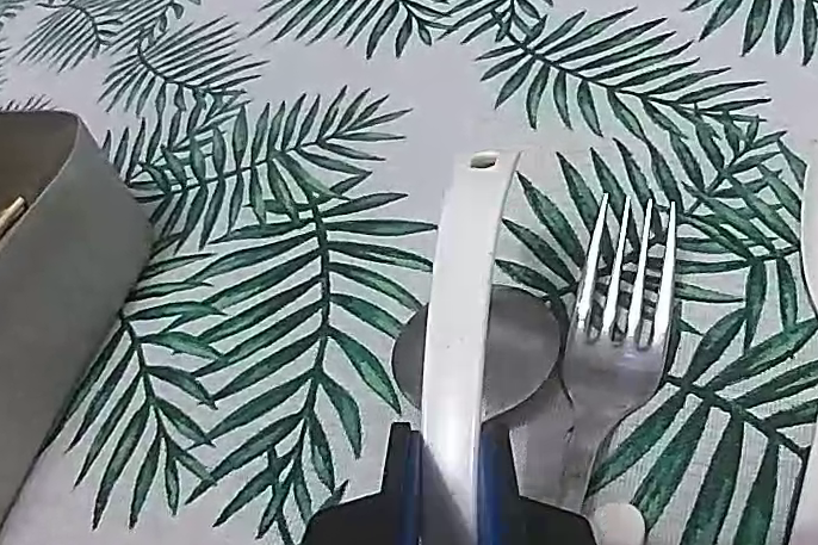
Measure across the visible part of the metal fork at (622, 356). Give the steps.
Real size ≈ 2.7 cm
Edge pixels: (567, 344), (666, 366)
Size in the image = √((666 − 567)² + (366 − 344)²) = 101 px
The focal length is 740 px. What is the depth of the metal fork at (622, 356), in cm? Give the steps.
Depth = focal length × real size / size in the image = 740 × 2.7 / 101 = 19.8 cm
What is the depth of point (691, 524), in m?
0.154
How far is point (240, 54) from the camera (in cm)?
33.0
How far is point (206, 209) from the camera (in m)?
0.261
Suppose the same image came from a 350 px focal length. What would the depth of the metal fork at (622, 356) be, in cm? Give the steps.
Depth = focal length × real size / size in the image = 350 × 2.7 / 101 = 9.4 cm
